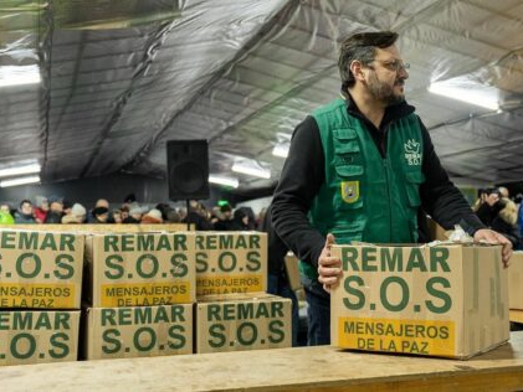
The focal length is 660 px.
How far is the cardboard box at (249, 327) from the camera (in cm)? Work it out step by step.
Opposite edges: (194, 324), (291, 321)
Actual span ≈ 30.3 cm
Apparent span = √((291 - 194)² + (324 - 321)²) = 97 px
Distance = focal length × actual span / apparent span = 660 × 30.3 / 97 = 206.2 cm
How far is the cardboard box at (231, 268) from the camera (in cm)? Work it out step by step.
Opposite edges: (195, 264), (267, 264)
Actual span ≈ 24.3 cm
Apparent span = 267 - 195 = 72 px
Distance = focal length × actual span / apparent span = 660 × 24.3 / 72 = 222.8 cm
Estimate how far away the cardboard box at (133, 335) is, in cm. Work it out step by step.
Opposite edges: (86, 333), (193, 330)
Actual span ≈ 31.1 cm
Apparent span = √((193 - 86)² + (333 - 330)²) = 107 px
Distance = focal length × actual span / apparent span = 660 × 31.1 / 107 = 191.8 cm
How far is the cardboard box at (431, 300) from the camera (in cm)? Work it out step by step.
Opposite edges: (330, 300), (509, 300)
Actual span ≈ 38.0 cm
Apparent span = 509 - 330 = 179 px
Distance = focal length × actual span / apparent span = 660 × 38.0 / 179 = 140.1 cm
